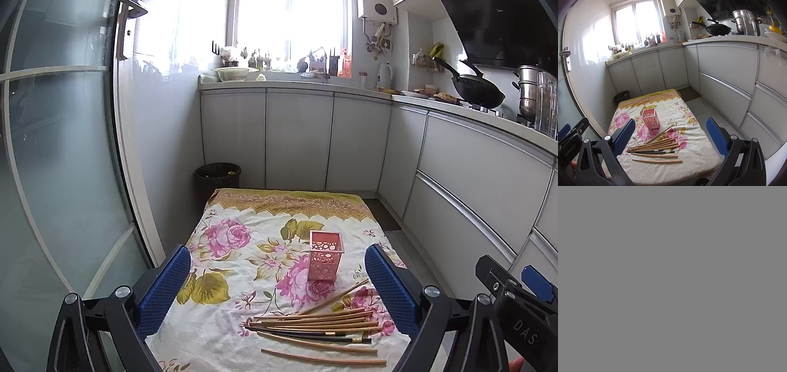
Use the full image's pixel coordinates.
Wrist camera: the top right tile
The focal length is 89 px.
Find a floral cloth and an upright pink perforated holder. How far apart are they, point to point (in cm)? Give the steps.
Floral cloth: pixel (687, 143), depth ≈ 37.4 cm
Upright pink perforated holder: pixel (650, 119), depth ≈ 46.0 cm
Difference in the image plane ≈ 21.3 cm
Depth difference = 46.0 - 37.4 = 8.6 cm
Total distance = √(difference in the image plane² + depth difference²) = √(21.3² + 8.6²) = 23.0 cm
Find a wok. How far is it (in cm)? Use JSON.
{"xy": [716, 29], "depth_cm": 66.3}
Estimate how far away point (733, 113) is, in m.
0.612
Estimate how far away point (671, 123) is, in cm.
51.4
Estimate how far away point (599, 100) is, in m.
0.723
